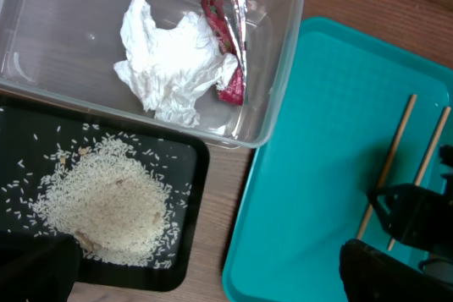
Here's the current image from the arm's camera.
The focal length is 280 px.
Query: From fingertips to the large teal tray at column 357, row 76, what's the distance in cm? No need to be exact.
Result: 40 cm
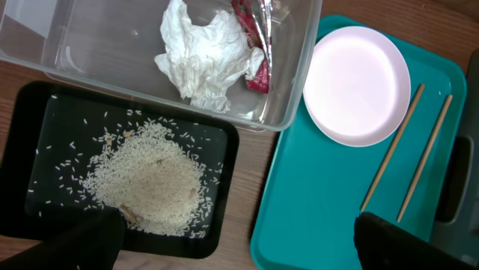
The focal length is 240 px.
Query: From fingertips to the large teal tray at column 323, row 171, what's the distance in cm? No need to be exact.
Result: 33 cm
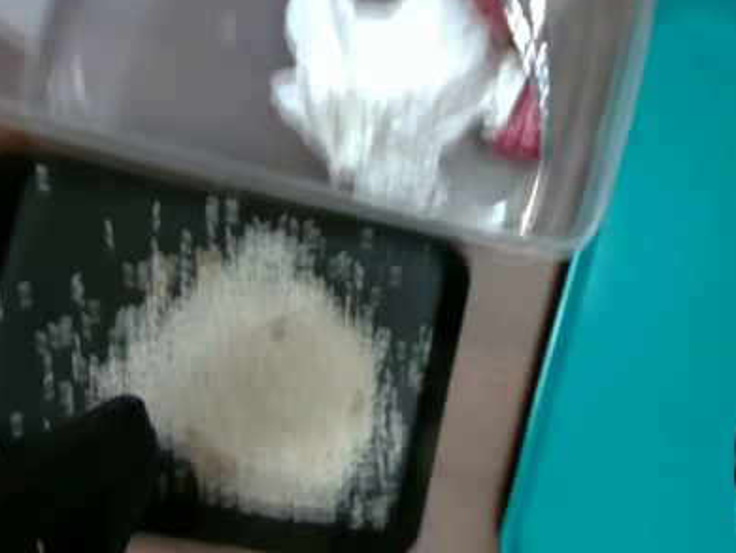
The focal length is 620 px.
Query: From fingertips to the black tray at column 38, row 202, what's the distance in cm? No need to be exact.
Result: 35 cm
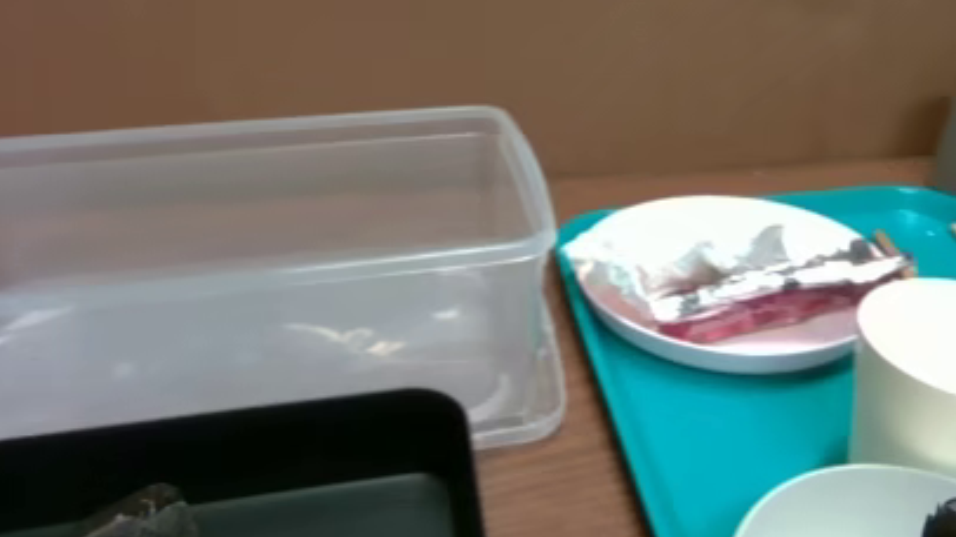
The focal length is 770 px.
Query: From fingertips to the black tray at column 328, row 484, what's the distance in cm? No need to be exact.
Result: 26 cm
